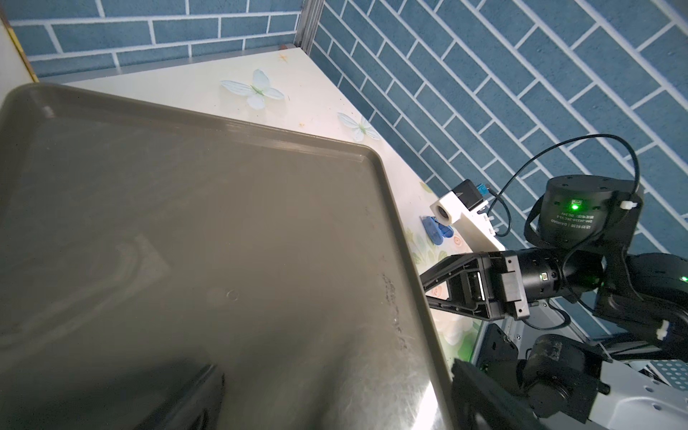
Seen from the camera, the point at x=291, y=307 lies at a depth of 12.1 centimeters.
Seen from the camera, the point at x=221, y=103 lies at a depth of 41.7 centimeters.
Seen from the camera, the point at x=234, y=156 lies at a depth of 14.3 centimeters.
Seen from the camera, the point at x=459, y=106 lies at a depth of 50.4 centimeters.
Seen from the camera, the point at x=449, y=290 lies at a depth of 27.7 centimeters.
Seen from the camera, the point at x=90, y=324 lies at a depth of 8.9 centimeters.
